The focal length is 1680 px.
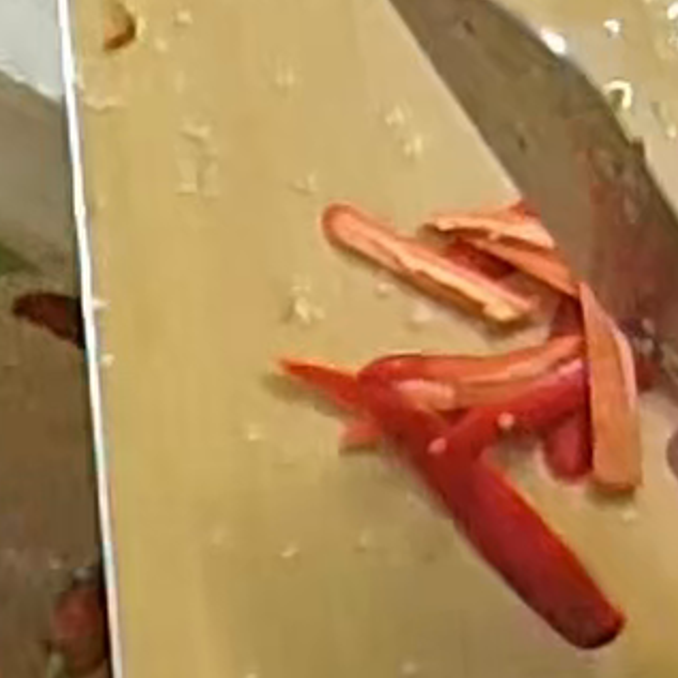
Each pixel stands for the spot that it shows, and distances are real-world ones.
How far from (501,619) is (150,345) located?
139 millimetres

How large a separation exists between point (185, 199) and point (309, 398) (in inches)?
3.19

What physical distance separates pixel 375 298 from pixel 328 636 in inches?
4.30

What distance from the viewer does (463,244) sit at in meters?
0.543

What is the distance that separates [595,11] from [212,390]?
0.192m

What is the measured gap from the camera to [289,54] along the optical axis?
1.890ft

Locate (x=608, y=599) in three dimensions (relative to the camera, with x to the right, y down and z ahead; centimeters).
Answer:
(8.0, 7.8, 50.3)

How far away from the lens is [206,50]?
581mm

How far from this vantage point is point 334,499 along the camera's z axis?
0.513 meters

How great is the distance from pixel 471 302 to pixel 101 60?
0.157 m

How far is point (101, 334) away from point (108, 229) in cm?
3.8

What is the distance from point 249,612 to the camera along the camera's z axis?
501mm

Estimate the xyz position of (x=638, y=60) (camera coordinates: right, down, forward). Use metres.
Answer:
(0.103, -0.096, 0.572)

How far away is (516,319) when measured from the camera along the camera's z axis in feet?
1.739

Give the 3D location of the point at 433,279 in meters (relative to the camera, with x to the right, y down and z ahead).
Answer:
(0.030, -0.019, 0.541)

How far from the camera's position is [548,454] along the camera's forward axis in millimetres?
521

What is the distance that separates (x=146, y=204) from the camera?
21.86 inches

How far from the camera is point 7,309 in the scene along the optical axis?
72.5 cm
